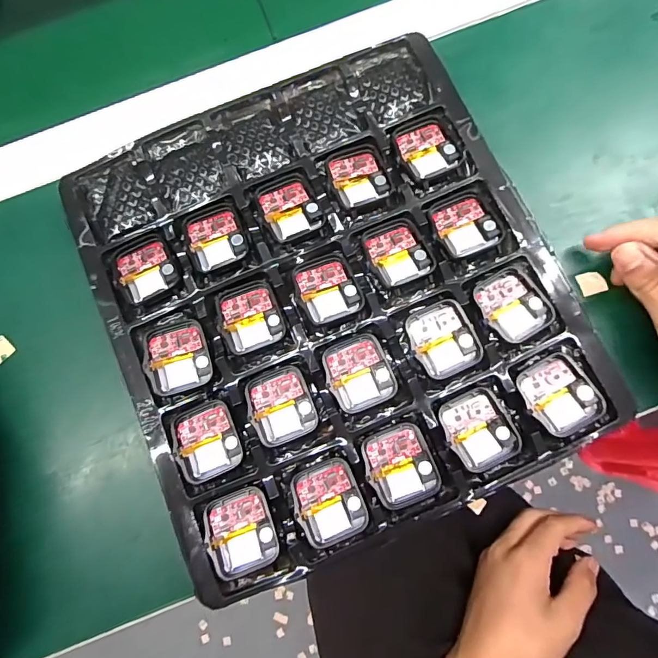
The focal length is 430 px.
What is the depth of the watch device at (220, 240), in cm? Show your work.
Edges: (190, 250), (241, 231)
Physical size ~ 3.5 cm
Apparent size = sqrt((241 - 190)**2 + (250 - 231)**2) = 54 px
Depth = focal length * physical size / apparent size = 430 * 3.5 / 54 = 27.9 cm
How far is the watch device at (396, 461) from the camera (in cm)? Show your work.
Edges: (384, 430), (414, 504)
Physical size ~ 4.5 cm
Apparent size = sqrt((414 - 384)**2 + (504 - 430)**2) = 80 px
Depth = focal length * physical size / apparent size = 430 * 4.5 / 80 = 24.2 cm
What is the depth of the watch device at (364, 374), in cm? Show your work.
Edges: (344, 342), (372, 407)
Physical size ~ 4.2 cm
Apparent size = sqrt((372 - 344)**2 + (407 - 342)**2) = 71 px
Depth = focal length * physical size / apparent size = 430 * 4.2 / 71 = 25.4 cm
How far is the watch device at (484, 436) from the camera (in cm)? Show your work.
Edges: (459, 396), (499, 464)
Physical size ~ 4.6 cm
Apparent size = sqrt((499 - 459)**2 + (464 - 396)**2) = 79 px
Depth = focal length * physical size / apparent size = 430 * 4.6 / 79 = 25.0 cm
